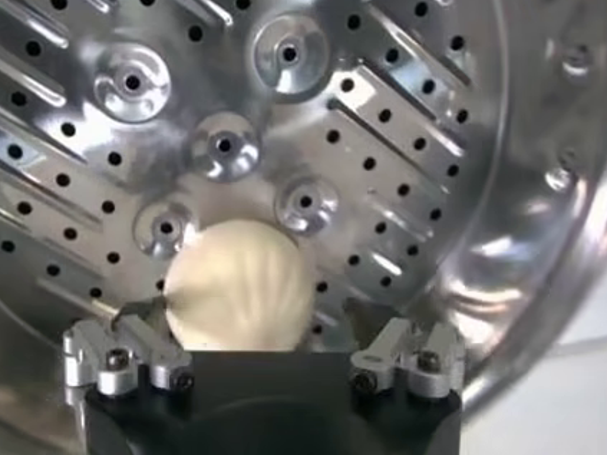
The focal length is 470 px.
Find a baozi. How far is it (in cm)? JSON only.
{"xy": [237, 289], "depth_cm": 23.7}
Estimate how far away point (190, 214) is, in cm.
23.8
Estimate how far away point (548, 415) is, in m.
0.423
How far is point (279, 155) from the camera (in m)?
0.233
